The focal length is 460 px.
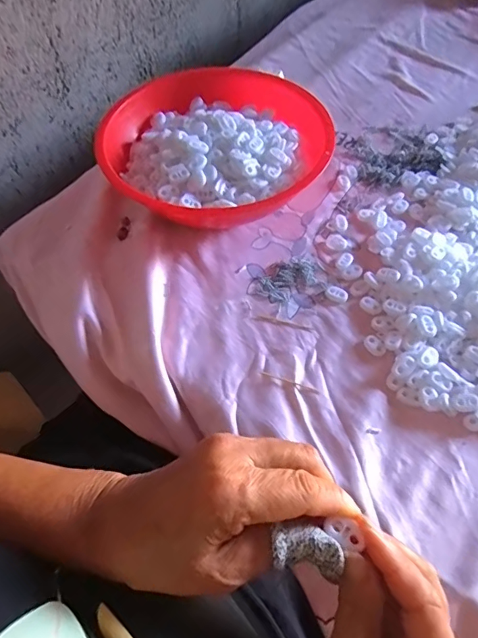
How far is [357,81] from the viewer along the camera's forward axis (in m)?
0.67

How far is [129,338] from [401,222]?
323 millimetres

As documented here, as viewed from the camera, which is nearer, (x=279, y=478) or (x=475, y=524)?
(x=279, y=478)

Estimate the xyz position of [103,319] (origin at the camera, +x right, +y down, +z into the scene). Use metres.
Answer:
(-0.133, 0.000, 0.448)

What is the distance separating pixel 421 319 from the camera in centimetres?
42.6

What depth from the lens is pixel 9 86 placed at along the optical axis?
24.65 inches

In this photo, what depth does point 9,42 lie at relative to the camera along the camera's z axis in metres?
0.60

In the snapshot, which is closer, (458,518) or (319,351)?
(458,518)

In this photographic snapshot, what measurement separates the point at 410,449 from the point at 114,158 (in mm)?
420

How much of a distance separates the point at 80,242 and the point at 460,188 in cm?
42.9

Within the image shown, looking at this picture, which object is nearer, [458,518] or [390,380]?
[458,518]

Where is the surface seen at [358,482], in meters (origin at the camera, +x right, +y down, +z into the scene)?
(0.093, 0.128, 0.357)

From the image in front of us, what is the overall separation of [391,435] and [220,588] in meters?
0.21

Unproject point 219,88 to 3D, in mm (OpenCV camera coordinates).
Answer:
(-23, -280, 556)

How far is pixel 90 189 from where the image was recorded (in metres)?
0.54

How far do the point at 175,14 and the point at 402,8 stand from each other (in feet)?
1.29

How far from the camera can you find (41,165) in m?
0.73

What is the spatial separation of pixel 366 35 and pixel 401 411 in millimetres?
630

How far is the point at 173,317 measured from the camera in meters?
0.45

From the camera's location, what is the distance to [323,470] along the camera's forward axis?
243 millimetres

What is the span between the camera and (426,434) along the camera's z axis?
383 millimetres

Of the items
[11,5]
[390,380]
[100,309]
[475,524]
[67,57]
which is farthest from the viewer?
[67,57]

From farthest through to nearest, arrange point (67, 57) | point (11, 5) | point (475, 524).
point (67, 57)
point (11, 5)
point (475, 524)
